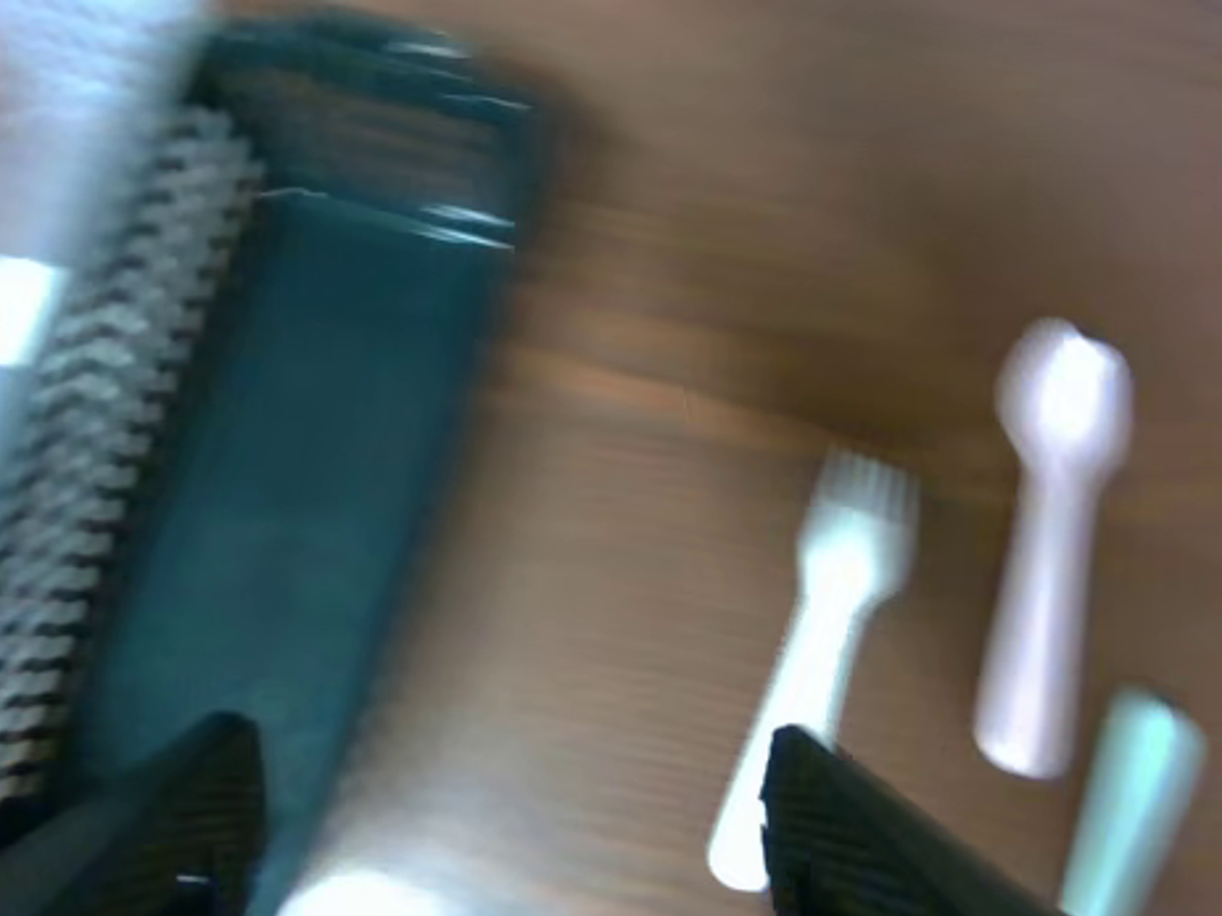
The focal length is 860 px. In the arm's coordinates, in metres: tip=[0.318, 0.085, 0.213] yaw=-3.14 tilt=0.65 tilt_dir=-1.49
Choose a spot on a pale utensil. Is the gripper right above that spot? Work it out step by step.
Pale utensil: pixel (1062, 397)
Spot straight below the gripper: (543, 703)
Gap right in the image ≈ 0.191 m
Gap up in the image ≈ 0.113 m
Image right, in the arm's axes = (cos(yaw), sin(yaw)) = (cos(-3.14), sin(-3.14)) = (-1.000, -0.002)
Image up, in the arm's axes = (-sin(yaw), cos(yaw)) = (0.002, -1.000)
Move = gap right * image right + gap up * image up = 0.191 * (-1.000, -0.002) + 0.113 * (0.002, -1.000) = (-0.191, -0.113) m
New position = tip + move = (0.318, 0.085) + (-0.191, -0.113) = (0.127, -0.028) m
Distance to move = sqrt((-0.191)^2 + (-0.113)^2) = 0.222 m
Lined up (within 0.02 m)? 0.222 >= 0.02, so no
